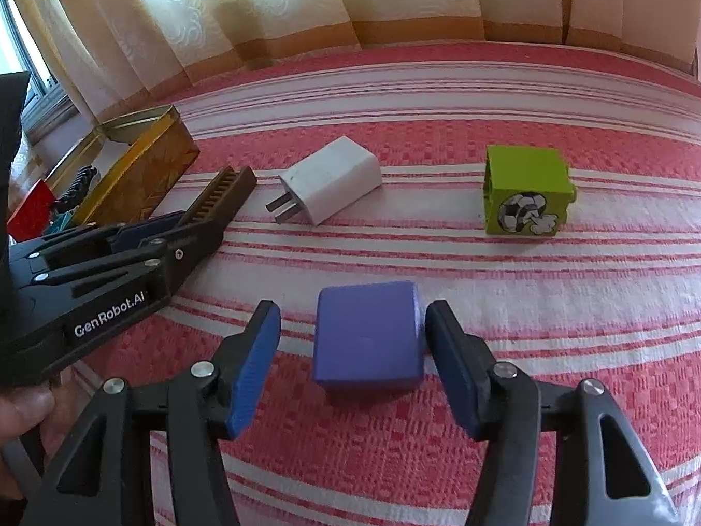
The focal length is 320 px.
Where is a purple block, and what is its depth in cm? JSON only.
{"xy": [368, 340], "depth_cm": 10.4}
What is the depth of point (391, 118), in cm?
22.7
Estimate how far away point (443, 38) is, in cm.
31.4
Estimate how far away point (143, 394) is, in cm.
6.3
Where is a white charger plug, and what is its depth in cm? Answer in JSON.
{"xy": [332, 178], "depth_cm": 16.3}
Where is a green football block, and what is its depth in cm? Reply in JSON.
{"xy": [524, 184], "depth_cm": 12.1}
